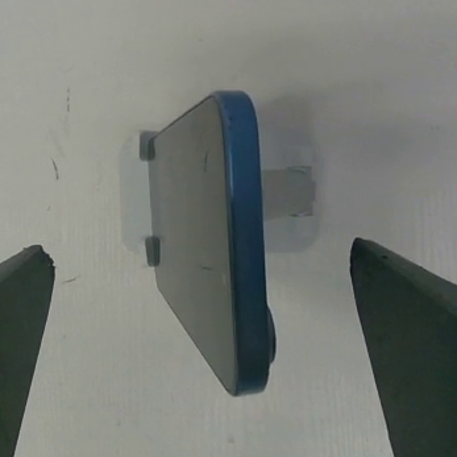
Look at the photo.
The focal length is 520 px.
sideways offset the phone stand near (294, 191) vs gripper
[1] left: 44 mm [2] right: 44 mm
[2] right: 44 mm
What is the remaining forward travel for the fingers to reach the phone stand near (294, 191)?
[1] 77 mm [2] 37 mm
[1] 77 mm
